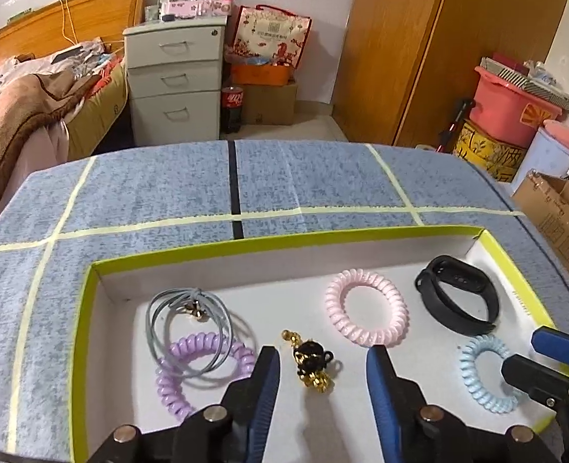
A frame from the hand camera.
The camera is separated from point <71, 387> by 9.7 centimetres.
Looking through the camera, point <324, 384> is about 13.8 centimetres away.
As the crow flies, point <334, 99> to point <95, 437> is 177.9 centimetres.
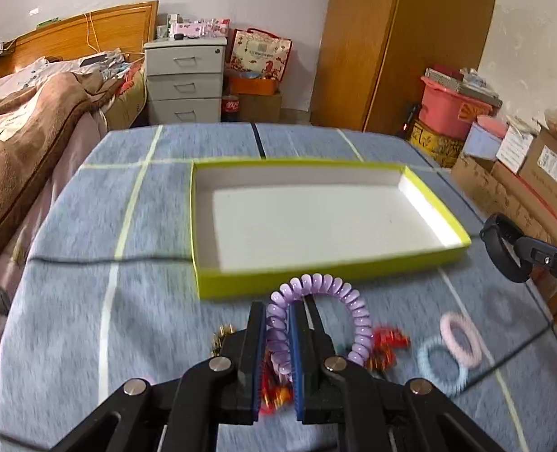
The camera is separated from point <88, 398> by 12.0 centimetres.
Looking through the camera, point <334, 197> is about 31.7 centimetres away.
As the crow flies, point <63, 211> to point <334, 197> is 30.9 centimetres.
